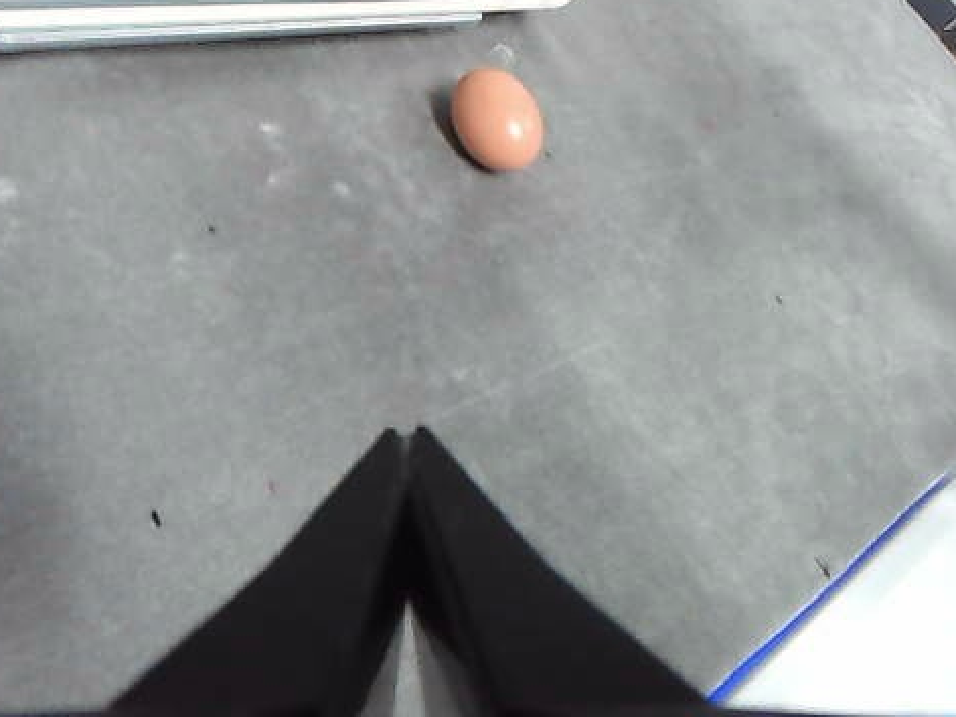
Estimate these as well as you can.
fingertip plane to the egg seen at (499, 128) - 36.1 centimetres
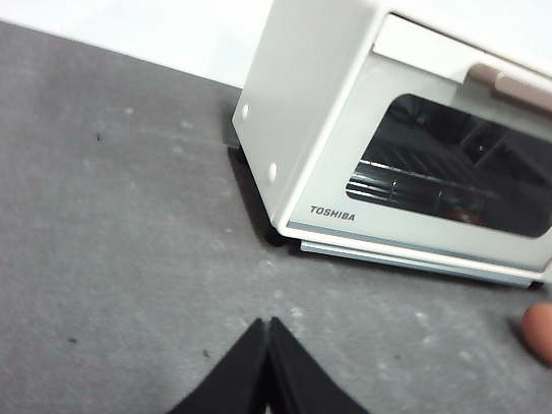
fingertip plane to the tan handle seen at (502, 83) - 20.2 centimetres
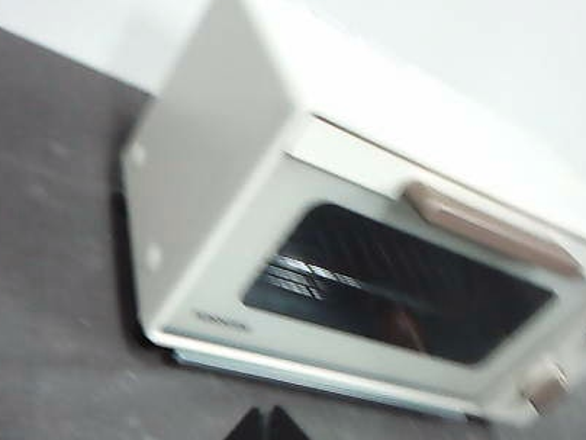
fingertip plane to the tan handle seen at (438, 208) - 22.8 centimetres
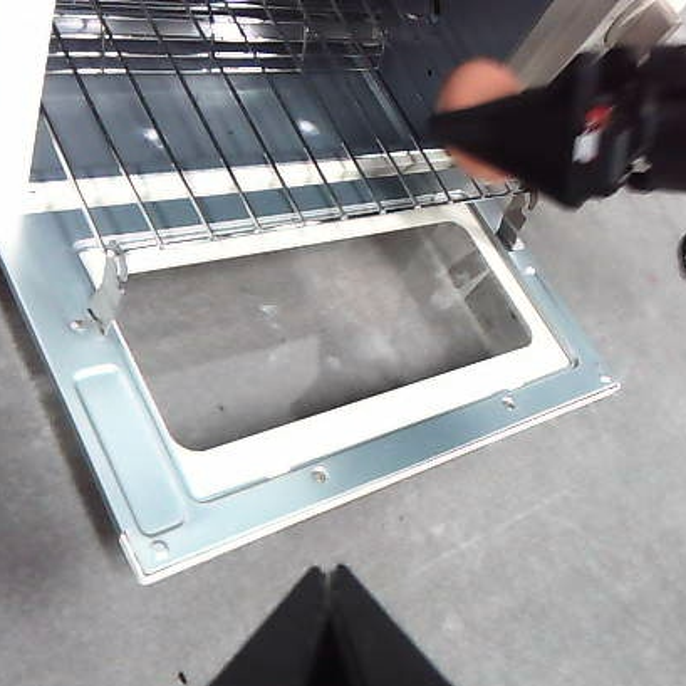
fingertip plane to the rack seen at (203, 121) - 36.1 centimetres
